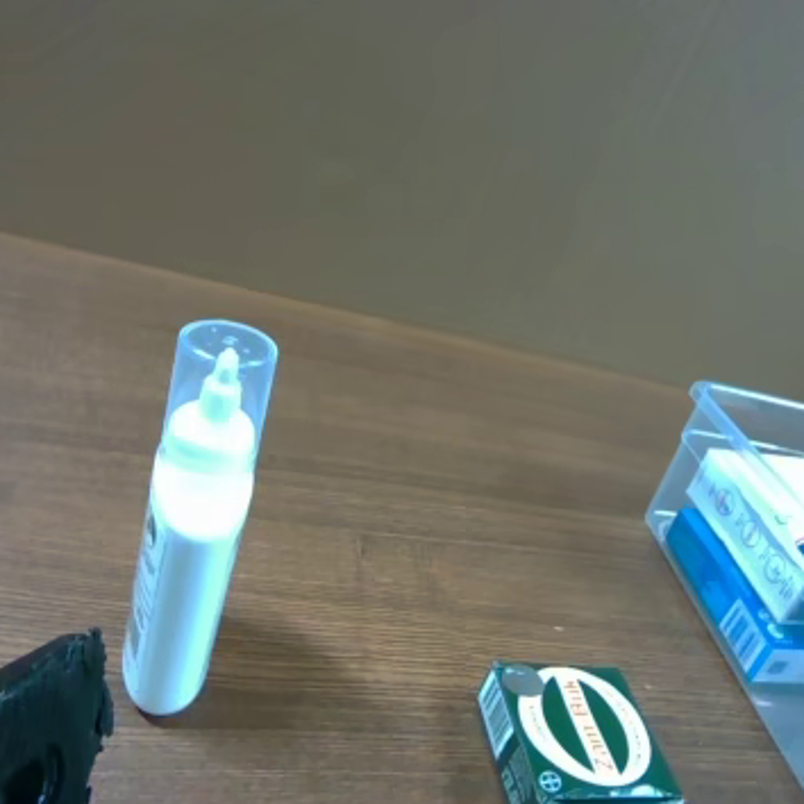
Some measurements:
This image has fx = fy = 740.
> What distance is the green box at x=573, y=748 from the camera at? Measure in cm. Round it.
28 cm.
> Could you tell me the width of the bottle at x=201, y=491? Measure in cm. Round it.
3 cm.
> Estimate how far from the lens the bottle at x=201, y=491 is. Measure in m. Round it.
0.22 m.
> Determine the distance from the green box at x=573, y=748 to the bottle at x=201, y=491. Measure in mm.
168 mm.
